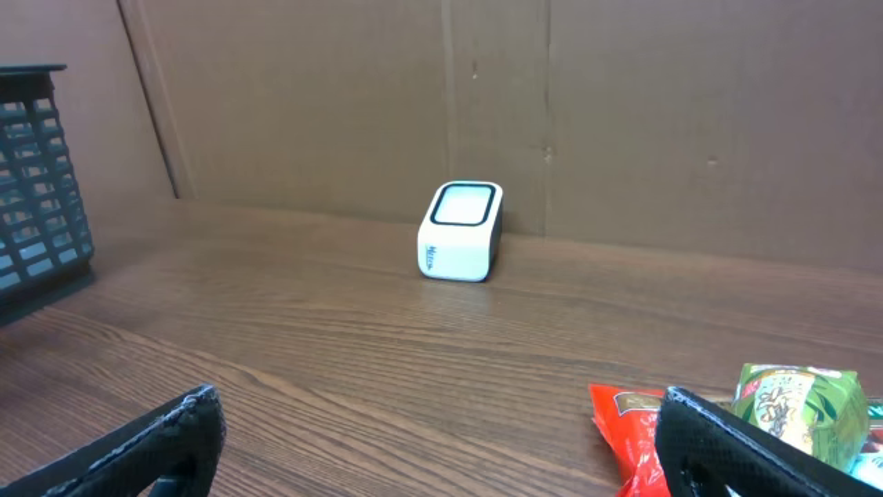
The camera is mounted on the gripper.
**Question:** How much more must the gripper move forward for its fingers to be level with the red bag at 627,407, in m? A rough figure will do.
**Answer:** About 0.15 m

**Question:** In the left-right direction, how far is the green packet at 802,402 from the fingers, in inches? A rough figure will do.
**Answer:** Right 7 in

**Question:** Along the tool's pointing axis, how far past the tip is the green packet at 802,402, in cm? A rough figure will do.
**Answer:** About 9 cm

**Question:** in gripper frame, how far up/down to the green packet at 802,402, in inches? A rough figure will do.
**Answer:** Down 3 in

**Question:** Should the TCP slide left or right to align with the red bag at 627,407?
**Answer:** Right

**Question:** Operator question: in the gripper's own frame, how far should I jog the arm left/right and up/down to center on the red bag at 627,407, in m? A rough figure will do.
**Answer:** Right 0.12 m / down 0.14 m

